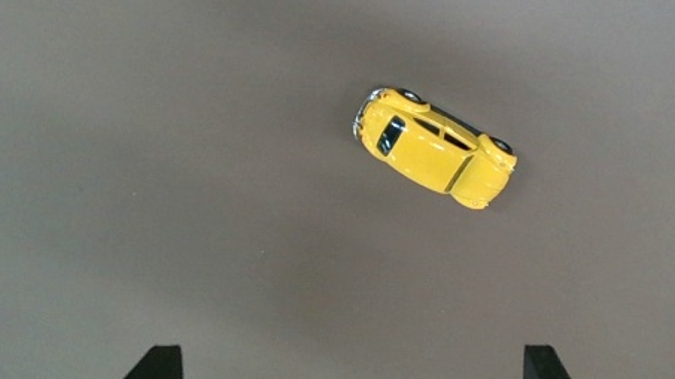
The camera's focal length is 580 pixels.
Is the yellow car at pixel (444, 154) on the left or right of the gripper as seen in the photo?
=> right
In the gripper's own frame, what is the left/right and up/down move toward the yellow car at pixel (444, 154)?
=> 0.042 m to the right; 0.035 m up
